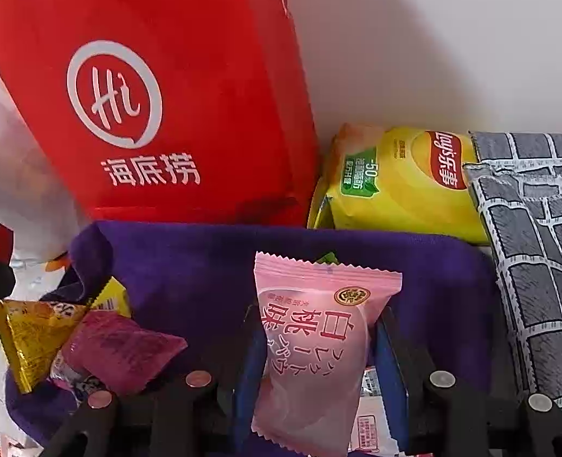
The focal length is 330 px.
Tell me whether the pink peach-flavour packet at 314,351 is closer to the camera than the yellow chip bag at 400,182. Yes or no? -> Yes.
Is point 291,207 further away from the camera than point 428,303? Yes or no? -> Yes.
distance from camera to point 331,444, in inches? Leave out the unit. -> 3.8
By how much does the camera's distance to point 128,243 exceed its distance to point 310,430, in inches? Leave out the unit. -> 7.5
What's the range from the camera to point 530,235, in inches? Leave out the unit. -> 6.5
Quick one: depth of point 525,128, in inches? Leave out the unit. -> 10.6
